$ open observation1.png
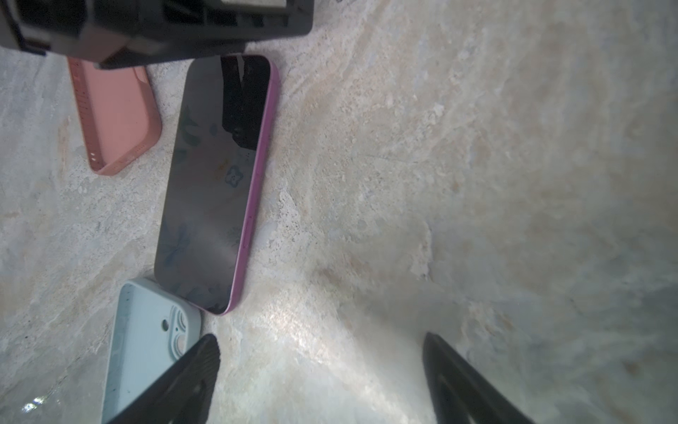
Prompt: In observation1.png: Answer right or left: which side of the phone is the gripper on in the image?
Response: right

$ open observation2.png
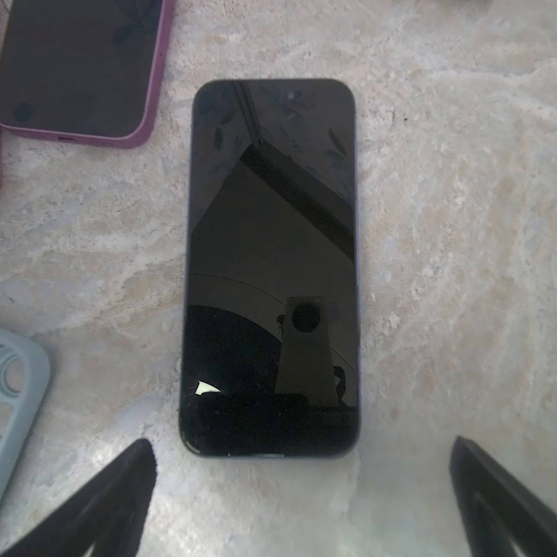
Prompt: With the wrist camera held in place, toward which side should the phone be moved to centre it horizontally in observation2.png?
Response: right

